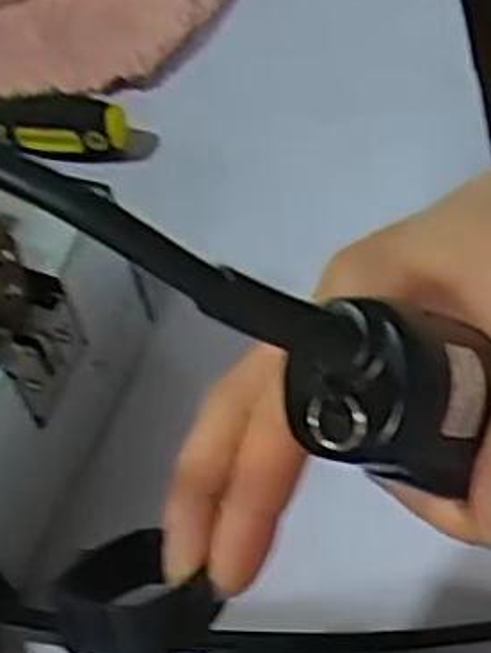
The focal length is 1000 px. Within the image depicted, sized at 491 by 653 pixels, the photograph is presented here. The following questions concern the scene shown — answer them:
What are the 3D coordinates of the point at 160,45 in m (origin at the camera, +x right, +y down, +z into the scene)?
(-0.037, -0.128, 0.504)

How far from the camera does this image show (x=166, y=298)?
40.9 centimetres

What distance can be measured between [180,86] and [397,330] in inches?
12.33

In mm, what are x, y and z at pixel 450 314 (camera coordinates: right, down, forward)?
(52, -3, 254)

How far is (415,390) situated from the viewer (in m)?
0.223

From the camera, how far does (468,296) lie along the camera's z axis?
0.252 meters

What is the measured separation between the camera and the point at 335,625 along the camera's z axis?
330mm

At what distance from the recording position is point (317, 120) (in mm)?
521

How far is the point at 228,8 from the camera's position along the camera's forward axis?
1.747 feet

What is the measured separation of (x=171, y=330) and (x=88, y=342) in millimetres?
57

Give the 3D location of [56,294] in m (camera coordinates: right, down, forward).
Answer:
(-0.060, -0.009, 0.339)

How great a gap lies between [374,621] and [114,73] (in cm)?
29.3

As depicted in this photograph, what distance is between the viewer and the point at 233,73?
0.513 m

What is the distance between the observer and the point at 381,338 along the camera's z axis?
0.724 ft

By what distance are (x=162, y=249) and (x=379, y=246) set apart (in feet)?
0.316

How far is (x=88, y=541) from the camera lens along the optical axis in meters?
0.355

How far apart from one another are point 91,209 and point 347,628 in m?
0.206

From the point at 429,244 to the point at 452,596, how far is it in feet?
0.451
